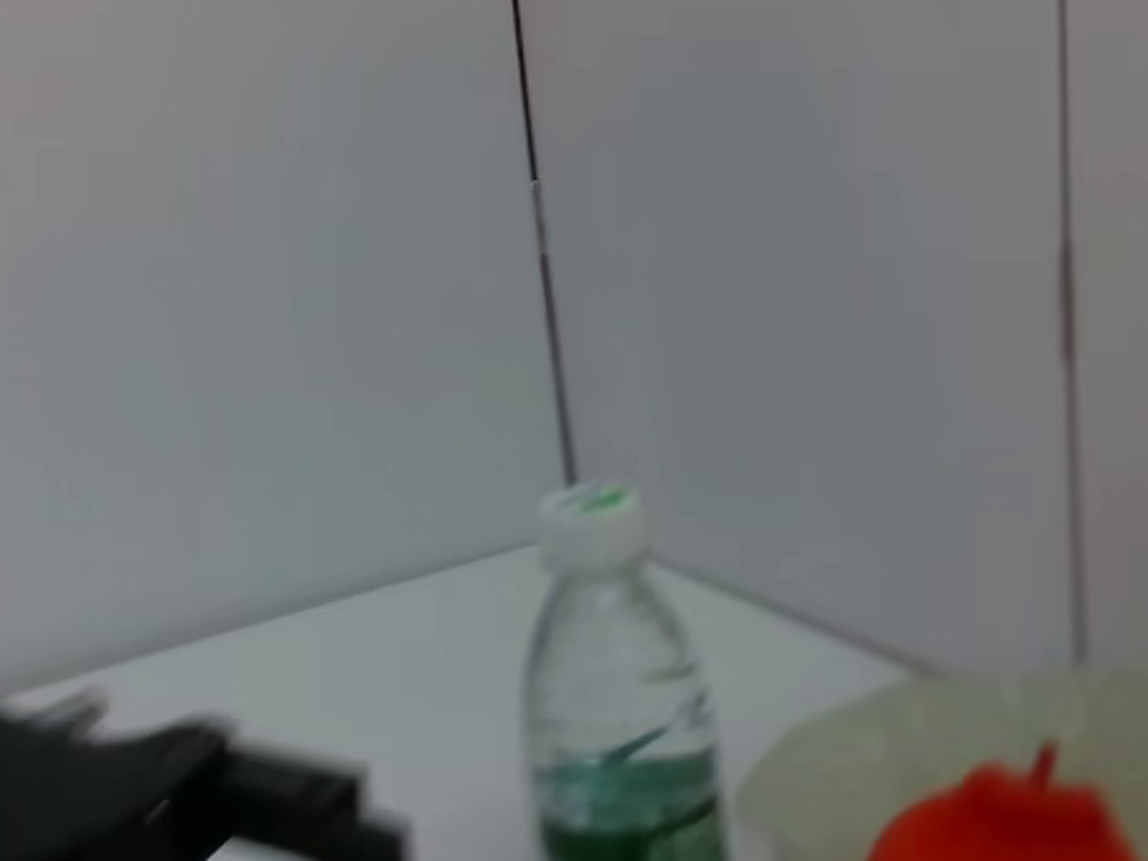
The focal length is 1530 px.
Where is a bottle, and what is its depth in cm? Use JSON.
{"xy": [626, 801], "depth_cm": 45.5}
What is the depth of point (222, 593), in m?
0.901
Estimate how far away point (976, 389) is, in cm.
66.2
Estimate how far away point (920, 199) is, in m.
0.663
